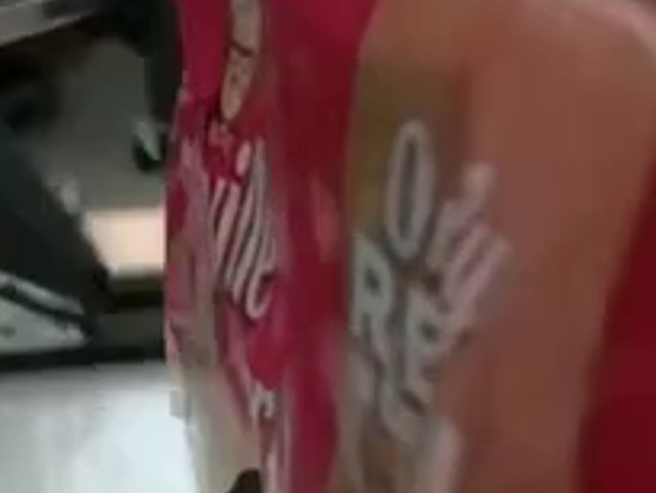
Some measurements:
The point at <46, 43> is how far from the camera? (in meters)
0.251 meters
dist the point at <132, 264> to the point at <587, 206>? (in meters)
0.566 meters
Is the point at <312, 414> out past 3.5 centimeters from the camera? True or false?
True
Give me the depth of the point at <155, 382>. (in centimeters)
52.7 centimeters
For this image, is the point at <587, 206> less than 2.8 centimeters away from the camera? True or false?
False
